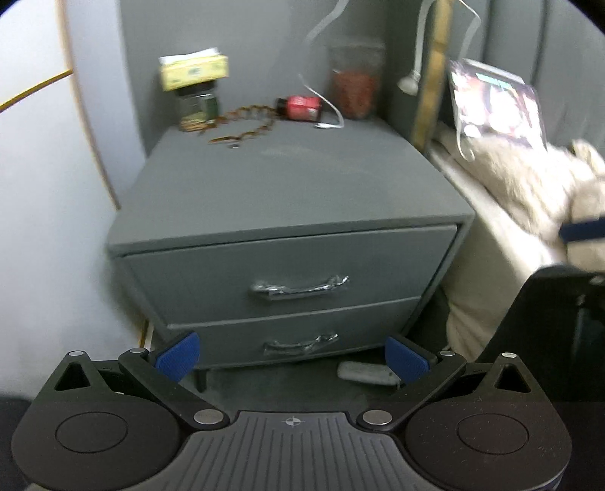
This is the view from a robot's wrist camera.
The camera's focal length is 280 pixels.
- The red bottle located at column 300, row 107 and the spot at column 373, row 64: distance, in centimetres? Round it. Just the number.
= 25
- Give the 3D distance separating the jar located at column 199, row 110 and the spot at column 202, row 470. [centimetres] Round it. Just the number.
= 79
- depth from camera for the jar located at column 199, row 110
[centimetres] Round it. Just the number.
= 63
